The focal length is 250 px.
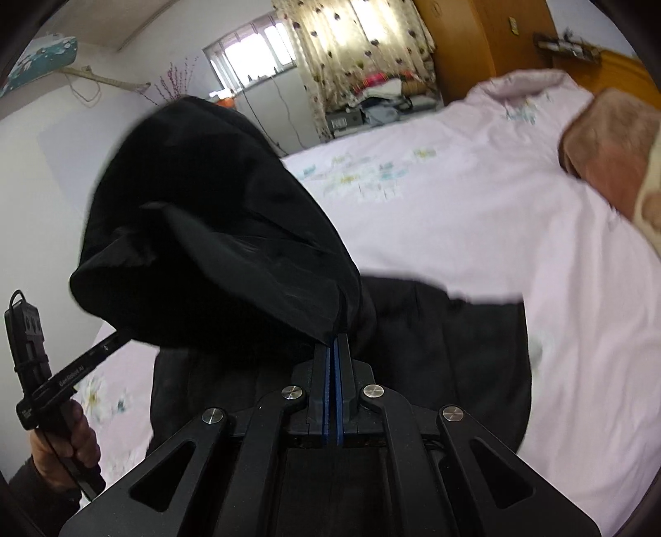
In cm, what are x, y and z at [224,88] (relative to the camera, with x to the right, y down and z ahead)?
(-73.7, -133.0, 130.0)

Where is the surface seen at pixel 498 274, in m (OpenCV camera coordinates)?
(0.221, -0.004, 0.278)

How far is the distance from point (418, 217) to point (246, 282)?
0.372 metres

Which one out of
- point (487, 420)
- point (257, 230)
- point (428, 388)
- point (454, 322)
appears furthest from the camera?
point (454, 322)

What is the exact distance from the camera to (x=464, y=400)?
0.169m

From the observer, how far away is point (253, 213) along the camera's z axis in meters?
0.128

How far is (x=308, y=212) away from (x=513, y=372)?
20.4 cm

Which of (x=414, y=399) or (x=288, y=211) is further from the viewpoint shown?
(x=414, y=399)

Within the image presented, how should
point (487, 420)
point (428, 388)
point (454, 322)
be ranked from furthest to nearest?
1. point (454, 322)
2. point (428, 388)
3. point (487, 420)

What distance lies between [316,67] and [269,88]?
0.379 meters

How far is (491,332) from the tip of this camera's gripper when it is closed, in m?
0.160

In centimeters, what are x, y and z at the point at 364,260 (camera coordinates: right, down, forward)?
(5.5, -2.8, 39.6)

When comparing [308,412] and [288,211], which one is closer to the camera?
[308,412]

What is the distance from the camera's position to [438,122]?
0.714 meters

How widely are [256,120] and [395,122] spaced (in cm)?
99.0

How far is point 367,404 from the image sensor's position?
0.240 feet

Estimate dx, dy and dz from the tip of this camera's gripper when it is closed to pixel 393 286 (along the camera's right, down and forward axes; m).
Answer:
(0.070, -0.027, 0.145)

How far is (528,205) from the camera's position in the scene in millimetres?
324

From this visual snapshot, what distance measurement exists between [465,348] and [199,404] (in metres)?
0.296

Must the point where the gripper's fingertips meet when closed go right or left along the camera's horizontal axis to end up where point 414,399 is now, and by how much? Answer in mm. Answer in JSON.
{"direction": "right", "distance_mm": 70}

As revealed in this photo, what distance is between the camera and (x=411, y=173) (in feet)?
1.726

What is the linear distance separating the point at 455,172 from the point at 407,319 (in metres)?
0.395

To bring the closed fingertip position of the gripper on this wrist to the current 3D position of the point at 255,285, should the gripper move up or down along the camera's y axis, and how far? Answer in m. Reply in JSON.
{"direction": "up", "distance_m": 0.033}

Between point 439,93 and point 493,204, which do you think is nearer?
point 493,204

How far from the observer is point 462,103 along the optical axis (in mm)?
760

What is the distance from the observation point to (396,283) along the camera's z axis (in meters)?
0.274

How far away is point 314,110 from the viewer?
137.6 cm
